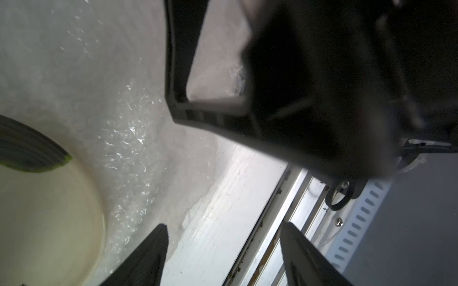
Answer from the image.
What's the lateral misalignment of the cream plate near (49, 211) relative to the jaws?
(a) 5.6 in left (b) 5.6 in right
a
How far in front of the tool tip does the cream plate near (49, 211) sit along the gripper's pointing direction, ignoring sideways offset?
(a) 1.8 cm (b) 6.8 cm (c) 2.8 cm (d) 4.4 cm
c
